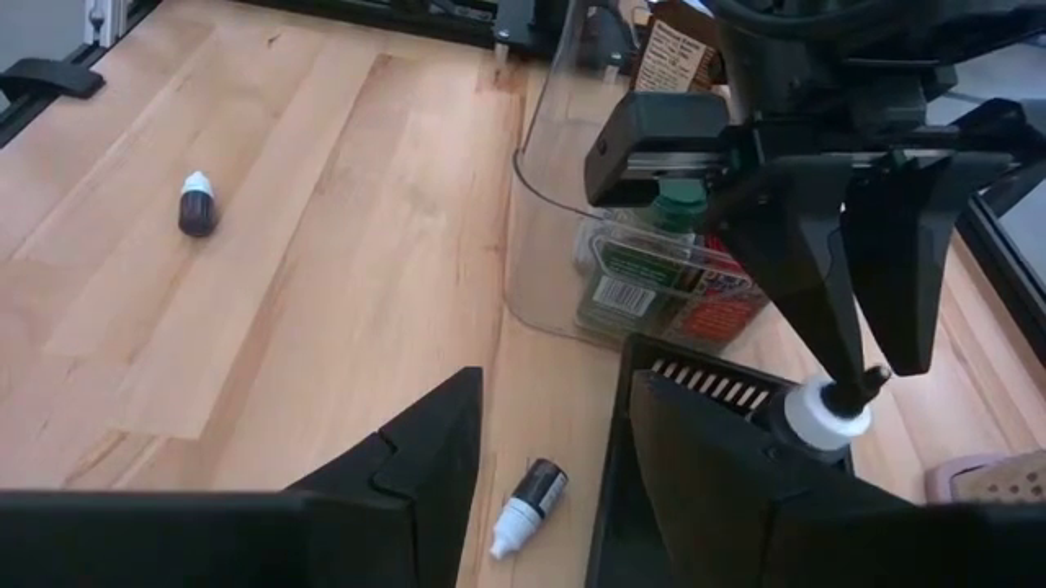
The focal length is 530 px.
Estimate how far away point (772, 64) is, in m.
0.194
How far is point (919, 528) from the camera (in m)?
0.040
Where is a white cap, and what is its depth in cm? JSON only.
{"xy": [517, 523], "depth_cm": 24.1}
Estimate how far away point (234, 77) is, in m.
0.424
